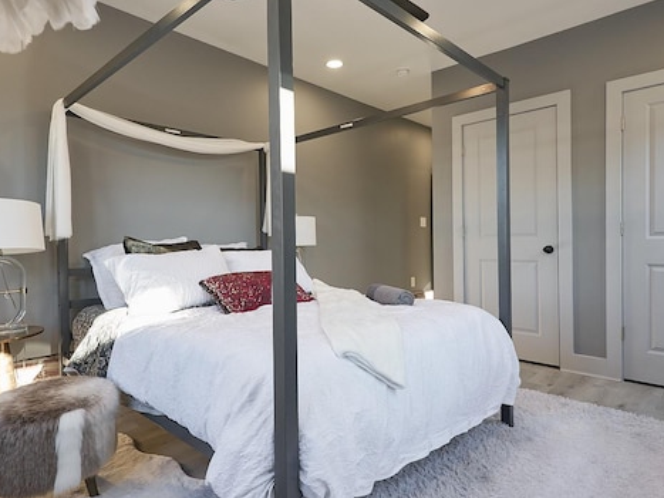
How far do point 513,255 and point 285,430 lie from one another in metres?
2.83

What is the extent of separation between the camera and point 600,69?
2960 mm

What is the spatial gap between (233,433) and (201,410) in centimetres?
25

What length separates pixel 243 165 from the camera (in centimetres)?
381

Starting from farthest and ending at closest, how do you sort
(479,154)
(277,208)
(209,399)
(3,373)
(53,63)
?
1. (479,154)
2. (53,63)
3. (3,373)
4. (209,399)
5. (277,208)

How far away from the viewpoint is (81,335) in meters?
2.66

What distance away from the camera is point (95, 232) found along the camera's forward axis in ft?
9.97

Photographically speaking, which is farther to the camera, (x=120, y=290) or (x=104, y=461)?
(x=120, y=290)

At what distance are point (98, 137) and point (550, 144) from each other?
10.9 ft

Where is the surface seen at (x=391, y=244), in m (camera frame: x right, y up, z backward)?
(0.76, 0.07, -5.27)

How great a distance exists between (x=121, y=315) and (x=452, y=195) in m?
2.81

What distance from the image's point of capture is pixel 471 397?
193 cm

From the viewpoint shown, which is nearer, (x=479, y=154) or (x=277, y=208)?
(x=277, y=208)

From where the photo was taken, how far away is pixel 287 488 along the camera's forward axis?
51.4 inches

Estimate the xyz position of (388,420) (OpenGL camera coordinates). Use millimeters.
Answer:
(212, -619, -1560)

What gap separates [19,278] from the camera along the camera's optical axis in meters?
2.73

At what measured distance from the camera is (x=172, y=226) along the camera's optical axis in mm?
3390

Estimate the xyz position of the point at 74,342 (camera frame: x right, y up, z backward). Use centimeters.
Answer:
(-152, -55, -277)

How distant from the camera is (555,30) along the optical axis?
3139mm

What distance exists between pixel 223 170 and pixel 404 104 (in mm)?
2437

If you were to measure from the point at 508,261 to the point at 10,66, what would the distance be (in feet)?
10.2

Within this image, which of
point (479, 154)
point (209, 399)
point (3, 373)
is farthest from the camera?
point (479, 154)

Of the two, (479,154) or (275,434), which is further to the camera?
(479,154)
